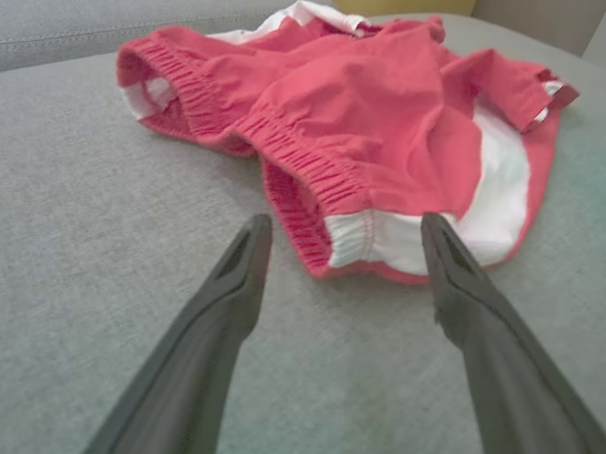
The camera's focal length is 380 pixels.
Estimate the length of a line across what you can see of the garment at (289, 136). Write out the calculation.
True size ≈ 24.2 cm
Opposite edges: (139, 119), (549, 166)
Size in the image = √((549 − 139)² + (166 − 119)²) = 413 px
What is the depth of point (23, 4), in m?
0.41
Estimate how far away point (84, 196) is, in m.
0.17
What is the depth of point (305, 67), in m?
0.18
